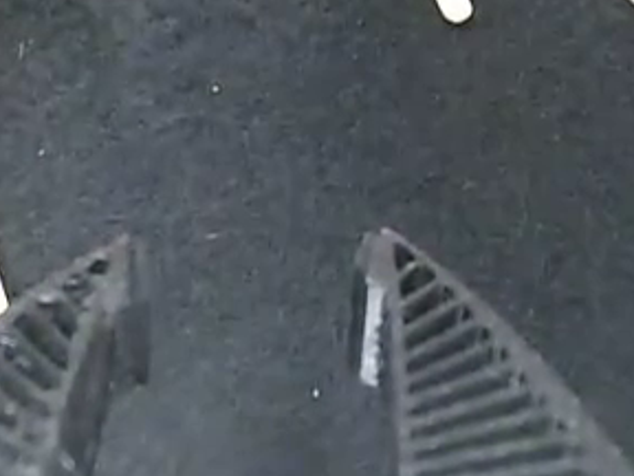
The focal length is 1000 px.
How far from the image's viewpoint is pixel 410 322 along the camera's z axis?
115mm

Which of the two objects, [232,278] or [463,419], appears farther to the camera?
[232,278]

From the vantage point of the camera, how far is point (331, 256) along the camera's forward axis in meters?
0.185

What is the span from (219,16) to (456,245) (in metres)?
0.062

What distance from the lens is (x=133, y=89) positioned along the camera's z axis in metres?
0.181

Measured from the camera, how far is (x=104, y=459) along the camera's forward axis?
0.170 meters

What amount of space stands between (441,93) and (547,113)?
2.1 cm

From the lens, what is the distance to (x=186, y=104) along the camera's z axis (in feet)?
0.600

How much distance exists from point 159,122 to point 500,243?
6.8 centimetres

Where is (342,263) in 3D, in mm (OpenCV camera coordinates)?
(5, 5, 185)

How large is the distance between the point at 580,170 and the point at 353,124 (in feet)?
0.149

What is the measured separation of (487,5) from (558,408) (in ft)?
0.387

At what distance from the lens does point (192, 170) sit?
7.12 inches

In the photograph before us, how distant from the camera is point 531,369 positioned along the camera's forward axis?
107 millimetres

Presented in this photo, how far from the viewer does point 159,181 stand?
0.179m

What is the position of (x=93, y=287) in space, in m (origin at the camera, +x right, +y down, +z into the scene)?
(-0.027, 0.006, 0.119)

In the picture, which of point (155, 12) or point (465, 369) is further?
point (155, 12)

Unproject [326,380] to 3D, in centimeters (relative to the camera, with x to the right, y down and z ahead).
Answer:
(0.2, 2.5, 18.1)

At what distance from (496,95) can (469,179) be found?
0.018 metres

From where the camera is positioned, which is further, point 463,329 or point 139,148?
point 139,148

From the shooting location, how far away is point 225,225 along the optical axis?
181 millimetres
